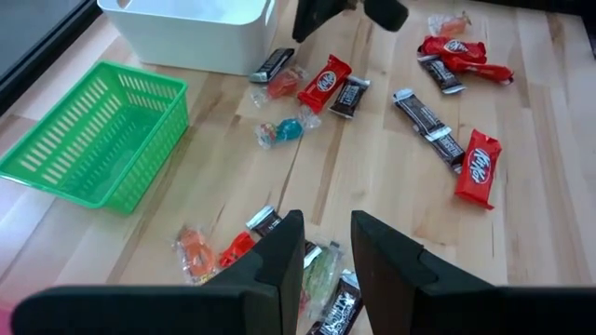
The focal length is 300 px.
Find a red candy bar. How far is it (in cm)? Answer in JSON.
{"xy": [441, 46], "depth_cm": 40.7}
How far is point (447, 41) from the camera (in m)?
0.41
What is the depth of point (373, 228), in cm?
8.9
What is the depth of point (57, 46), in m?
0.41
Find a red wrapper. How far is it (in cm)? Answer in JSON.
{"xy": [475, 181], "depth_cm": 30.9}
